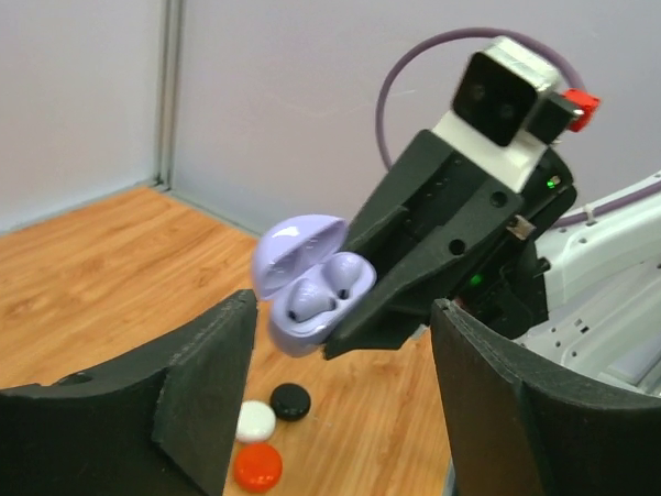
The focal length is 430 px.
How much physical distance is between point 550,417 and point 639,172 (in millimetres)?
703

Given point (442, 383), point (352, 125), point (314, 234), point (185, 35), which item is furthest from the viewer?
point (185, 35)

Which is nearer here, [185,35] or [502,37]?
[502,37]

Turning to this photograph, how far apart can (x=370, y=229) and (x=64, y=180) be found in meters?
0.734

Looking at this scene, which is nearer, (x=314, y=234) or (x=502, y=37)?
(x=314, y=234)

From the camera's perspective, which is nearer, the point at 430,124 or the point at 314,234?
the point at 314,234

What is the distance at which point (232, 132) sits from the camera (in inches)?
33.84

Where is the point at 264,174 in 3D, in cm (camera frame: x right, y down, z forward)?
(-13.2, -14.8, 86.9)

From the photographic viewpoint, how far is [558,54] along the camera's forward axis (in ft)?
1.946

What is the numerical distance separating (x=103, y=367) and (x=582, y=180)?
0.720 m

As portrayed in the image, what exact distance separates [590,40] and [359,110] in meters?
0.352

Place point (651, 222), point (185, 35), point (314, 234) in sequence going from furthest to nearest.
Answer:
1. point (185, 35)
2. point (651, 222)
3. point (314, 234)

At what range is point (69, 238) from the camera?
68.4 centimetres

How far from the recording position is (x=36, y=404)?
0.046 m

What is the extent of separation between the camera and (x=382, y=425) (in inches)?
20.75

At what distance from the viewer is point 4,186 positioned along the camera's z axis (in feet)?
2.157

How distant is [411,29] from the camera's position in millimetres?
657

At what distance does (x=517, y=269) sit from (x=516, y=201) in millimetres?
127

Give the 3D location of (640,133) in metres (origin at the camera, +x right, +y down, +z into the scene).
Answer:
(0.438, -0.162, 0.589)

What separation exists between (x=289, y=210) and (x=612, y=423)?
84.7 cm

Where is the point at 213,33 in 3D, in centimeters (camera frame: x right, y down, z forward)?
(-21.4, -39.4, 79.1)

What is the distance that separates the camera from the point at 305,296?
150 mm

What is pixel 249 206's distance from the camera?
917 mm
